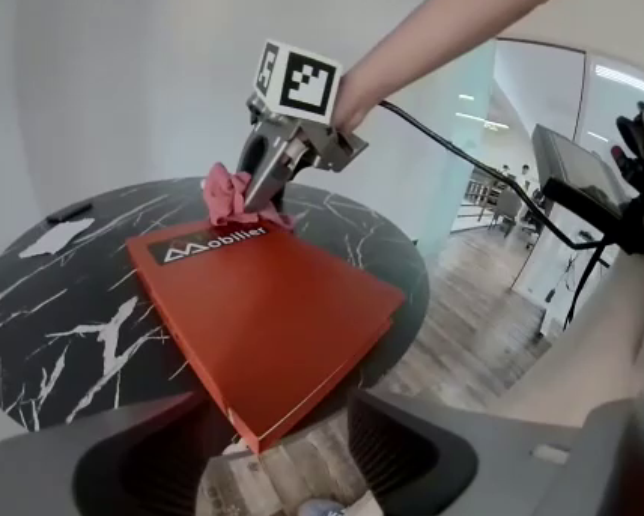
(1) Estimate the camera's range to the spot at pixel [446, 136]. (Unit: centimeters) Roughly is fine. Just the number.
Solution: 156
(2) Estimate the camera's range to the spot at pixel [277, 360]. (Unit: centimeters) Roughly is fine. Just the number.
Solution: 12
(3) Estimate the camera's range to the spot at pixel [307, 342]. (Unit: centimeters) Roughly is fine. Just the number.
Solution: 14
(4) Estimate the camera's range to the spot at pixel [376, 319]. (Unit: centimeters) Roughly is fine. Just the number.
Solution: 17
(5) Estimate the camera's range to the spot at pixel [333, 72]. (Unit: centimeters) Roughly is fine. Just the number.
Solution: 19
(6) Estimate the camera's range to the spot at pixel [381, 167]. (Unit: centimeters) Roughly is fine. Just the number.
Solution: 137
